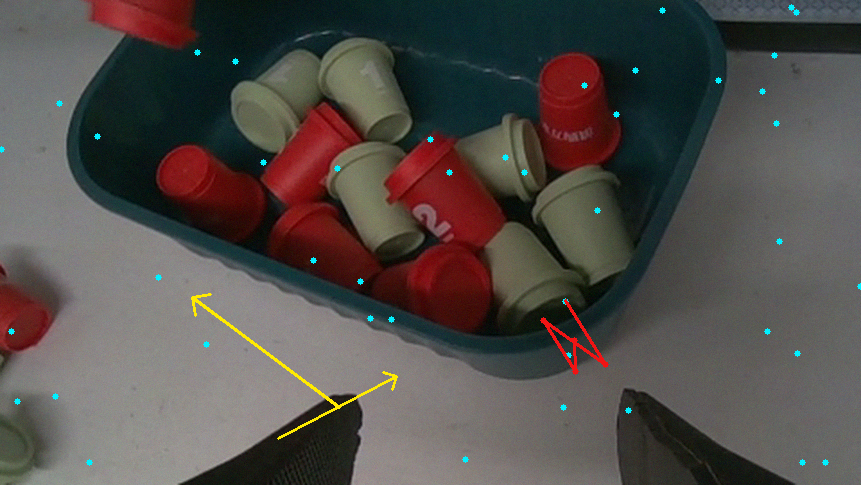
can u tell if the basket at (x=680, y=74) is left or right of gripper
In this image, the basket at (x=680, y=74) sits on the gripper's right.

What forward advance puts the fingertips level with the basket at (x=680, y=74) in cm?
Along the tool axis, the basket at (x=680, y=74) sits beyond the tool tip by 17.3 centimetres.

